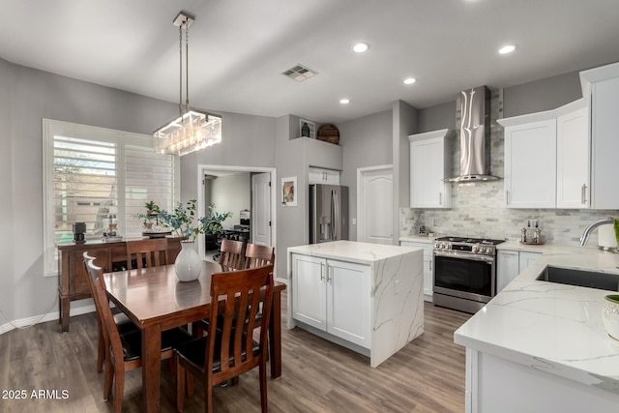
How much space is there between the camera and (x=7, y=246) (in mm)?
3162

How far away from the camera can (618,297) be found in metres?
1.00

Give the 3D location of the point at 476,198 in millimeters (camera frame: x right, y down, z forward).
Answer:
(2373, -110, 4234)

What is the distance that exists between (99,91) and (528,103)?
17.8 ft

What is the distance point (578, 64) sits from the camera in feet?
10.7

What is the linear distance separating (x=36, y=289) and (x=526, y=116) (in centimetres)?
601

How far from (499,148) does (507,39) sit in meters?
1.63

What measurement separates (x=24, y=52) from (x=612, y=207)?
207 inches

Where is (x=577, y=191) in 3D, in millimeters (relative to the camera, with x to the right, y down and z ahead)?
(2834, -163, 3143)

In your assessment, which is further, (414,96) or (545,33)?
(414,96)

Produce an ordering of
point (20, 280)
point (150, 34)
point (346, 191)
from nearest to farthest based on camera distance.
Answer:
point (150, 34)
point (20, 280)
point (346, 191)

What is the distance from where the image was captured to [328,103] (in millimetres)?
4531

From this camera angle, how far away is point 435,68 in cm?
339

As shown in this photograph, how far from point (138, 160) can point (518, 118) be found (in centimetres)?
489

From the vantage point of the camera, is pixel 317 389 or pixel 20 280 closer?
pixel 317 389

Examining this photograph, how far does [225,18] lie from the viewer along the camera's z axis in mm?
2459

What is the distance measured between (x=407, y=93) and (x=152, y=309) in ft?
13.0

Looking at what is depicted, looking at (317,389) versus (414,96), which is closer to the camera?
(317,389)

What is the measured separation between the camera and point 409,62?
3246mm

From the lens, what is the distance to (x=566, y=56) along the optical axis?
3.10 metres

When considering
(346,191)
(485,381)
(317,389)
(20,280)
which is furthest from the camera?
(346,191)

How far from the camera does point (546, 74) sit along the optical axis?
355cm

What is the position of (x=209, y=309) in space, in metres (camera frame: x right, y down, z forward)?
(-0.62, 0.63, 1.84)
